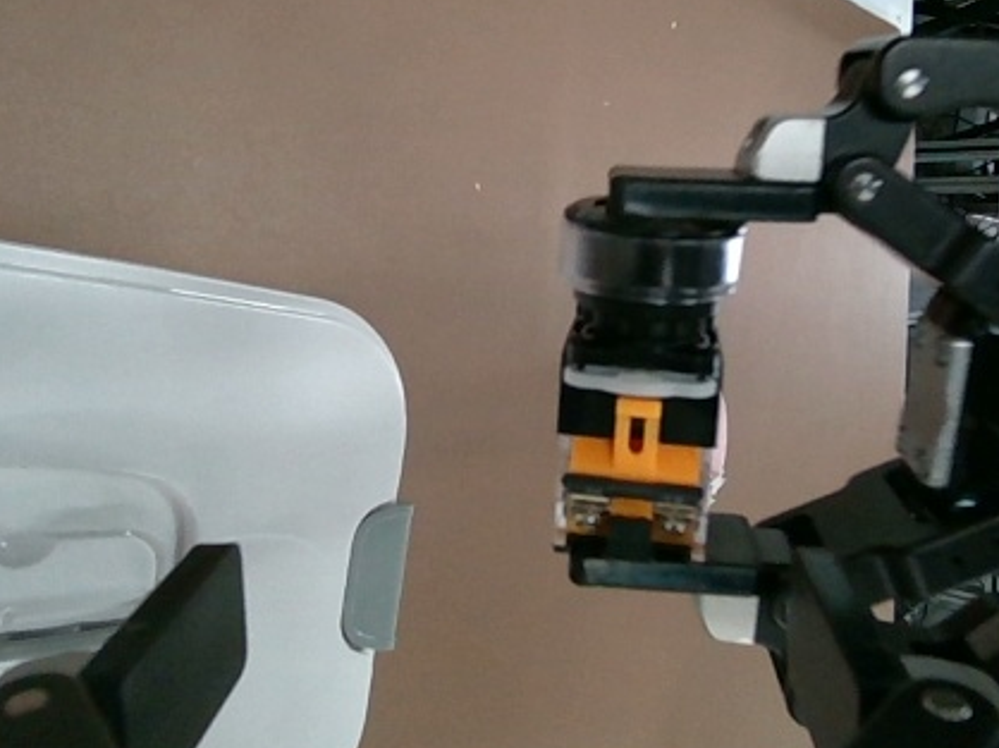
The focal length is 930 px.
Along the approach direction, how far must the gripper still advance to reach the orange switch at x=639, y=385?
17 mm
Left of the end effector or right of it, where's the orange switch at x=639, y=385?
Right
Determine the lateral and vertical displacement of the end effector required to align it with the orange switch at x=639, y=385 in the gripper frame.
Right by 23 mm / up by 35 mm
